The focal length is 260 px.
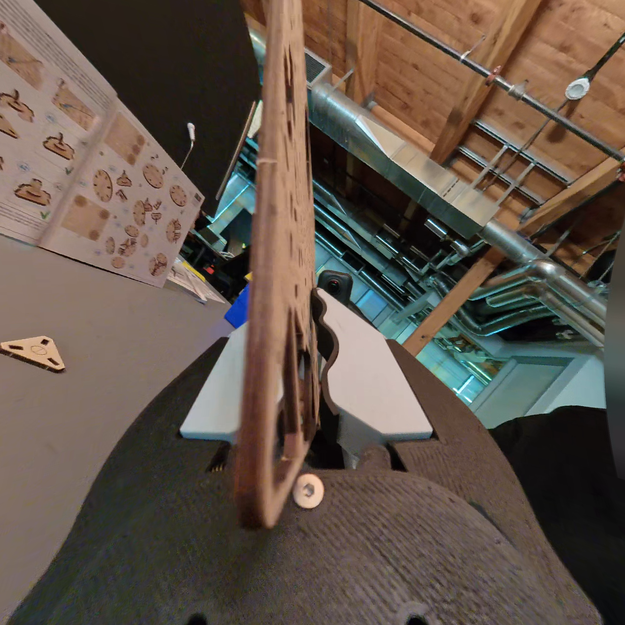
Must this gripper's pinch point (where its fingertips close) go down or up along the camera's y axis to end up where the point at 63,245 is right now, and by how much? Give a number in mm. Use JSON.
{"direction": "up", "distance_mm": 53}

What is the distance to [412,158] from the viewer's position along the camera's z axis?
267.9 cm

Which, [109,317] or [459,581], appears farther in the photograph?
[109,317]

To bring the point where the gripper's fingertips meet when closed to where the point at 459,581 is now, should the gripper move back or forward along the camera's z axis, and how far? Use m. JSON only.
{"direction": "back", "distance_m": 0.113}

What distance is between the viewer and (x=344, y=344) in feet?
0.303

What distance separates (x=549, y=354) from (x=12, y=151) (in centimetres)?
414.6

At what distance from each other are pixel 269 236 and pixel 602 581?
329 mm

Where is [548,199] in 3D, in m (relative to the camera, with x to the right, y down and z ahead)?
(2.442, -1.173, 2.718)

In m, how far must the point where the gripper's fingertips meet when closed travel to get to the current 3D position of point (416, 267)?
4.878

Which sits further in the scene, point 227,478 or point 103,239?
point 103,239

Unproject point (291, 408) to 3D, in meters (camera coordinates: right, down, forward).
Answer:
(-0.006, 0.025, 0.068)

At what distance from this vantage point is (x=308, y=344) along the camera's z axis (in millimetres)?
104

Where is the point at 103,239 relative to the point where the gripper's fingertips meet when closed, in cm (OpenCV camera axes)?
(-24.1, -7.0, 15.0)

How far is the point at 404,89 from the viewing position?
2917mm

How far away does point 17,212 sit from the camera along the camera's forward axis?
22.6 centimetres

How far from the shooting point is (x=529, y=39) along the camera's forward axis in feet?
6.342

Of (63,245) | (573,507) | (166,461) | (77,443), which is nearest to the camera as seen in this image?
(166,461)

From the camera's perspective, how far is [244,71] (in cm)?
45.8

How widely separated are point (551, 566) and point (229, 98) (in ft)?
1.961

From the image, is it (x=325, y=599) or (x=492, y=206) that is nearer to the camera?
(x=325, y=599)

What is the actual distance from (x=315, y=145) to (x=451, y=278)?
3.125 m

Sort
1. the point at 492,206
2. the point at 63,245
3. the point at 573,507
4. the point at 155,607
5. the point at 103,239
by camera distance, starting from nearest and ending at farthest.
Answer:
the point at 155,607 → the point at 573,507 → the point at 63,245 → the point at 103,239 → the point at 492,206

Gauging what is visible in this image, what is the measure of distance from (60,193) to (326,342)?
311 millimetres

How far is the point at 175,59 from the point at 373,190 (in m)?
4.564

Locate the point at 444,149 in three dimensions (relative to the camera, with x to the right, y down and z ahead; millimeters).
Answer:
(1369, -1693, 2726)

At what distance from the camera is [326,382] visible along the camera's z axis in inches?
3.06

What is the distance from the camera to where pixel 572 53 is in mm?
1836
